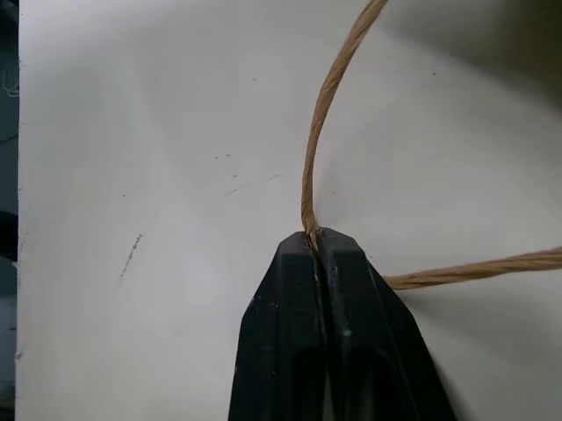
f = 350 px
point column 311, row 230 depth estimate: 10cm.
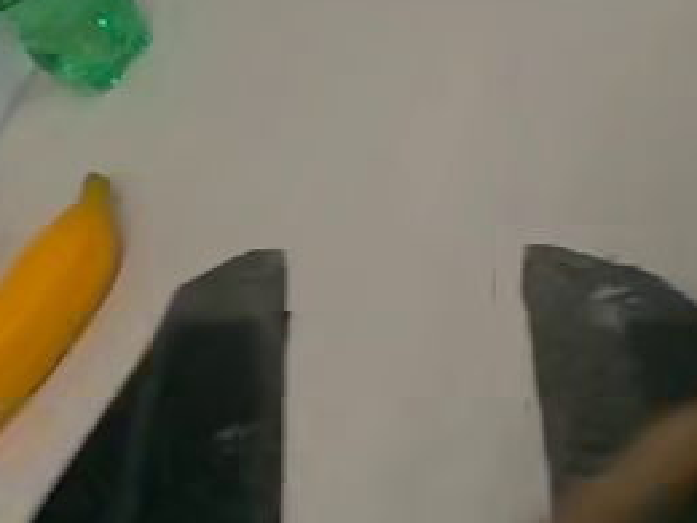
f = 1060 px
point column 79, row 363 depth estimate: 44cm.
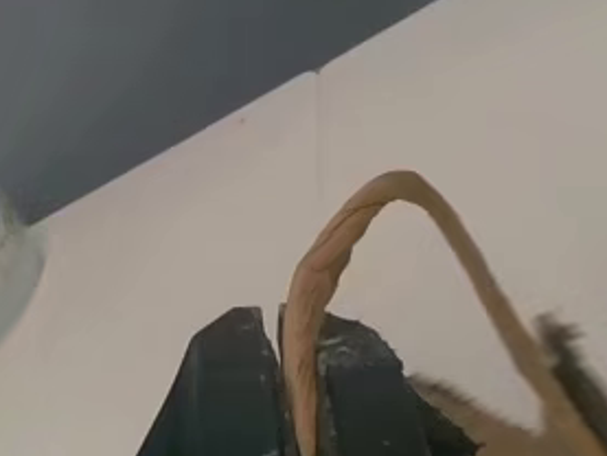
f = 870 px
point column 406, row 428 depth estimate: 7cm.
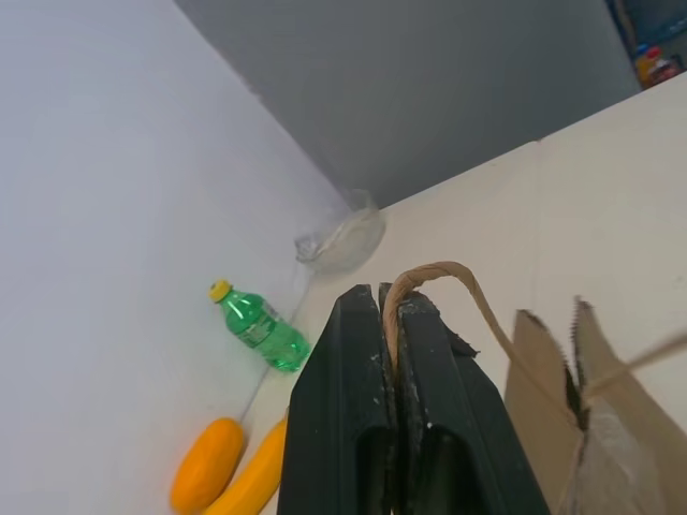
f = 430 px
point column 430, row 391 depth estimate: 6cm.
